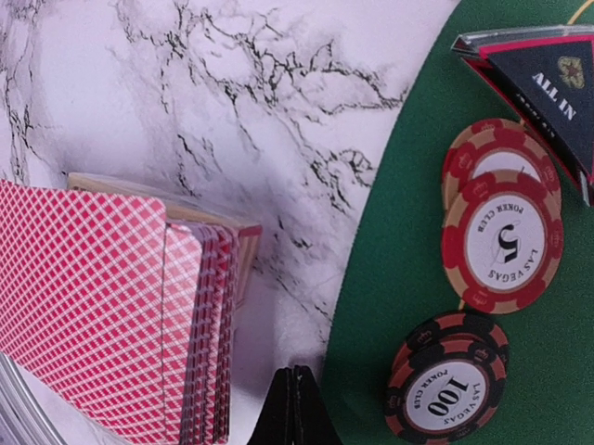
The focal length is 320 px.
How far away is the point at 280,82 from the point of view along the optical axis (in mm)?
94

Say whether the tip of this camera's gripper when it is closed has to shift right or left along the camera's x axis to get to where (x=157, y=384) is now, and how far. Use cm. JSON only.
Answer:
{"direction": "left", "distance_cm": 3.2}

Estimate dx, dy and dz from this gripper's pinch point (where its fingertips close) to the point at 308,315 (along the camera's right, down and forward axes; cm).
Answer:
(0.5, -2.3, 0.1)

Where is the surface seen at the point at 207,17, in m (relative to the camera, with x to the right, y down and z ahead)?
(-0.030, -0.075, 0.099)

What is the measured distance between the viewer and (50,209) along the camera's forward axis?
0.070 m

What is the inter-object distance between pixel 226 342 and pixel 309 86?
0.252 feet

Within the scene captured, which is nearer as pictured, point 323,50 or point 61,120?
point 323,50

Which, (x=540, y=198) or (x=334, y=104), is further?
(x=334, y=104)

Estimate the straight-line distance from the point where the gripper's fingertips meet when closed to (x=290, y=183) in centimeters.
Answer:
6.3

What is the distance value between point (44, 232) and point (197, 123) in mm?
59

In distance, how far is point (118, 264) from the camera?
0.065 m

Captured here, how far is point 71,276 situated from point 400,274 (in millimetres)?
90

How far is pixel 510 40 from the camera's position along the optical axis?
0.243 ft

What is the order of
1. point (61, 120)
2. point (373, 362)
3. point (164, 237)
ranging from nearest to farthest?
point (164, 237) < point (373, 362) < point (61, 120)

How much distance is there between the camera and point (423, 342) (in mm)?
83

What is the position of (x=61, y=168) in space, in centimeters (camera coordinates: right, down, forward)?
(-9.8, -2.2, 11.2)

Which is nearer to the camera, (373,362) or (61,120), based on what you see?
(373,362)

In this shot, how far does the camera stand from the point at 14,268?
74 mm

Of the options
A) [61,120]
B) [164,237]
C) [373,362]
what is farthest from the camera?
[61,120]

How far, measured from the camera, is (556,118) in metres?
0.072

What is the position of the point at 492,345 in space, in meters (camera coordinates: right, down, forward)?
(0.061, 0.038, 0.078)

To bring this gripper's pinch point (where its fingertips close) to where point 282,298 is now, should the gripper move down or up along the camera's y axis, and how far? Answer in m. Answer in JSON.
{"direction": "up", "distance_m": 0.028}

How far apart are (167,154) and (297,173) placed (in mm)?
45

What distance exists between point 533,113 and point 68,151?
17.2cm

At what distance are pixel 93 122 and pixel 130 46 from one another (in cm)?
3.4

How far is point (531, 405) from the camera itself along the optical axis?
0.257ft

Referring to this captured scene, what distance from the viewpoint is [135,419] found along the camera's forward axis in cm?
6.5
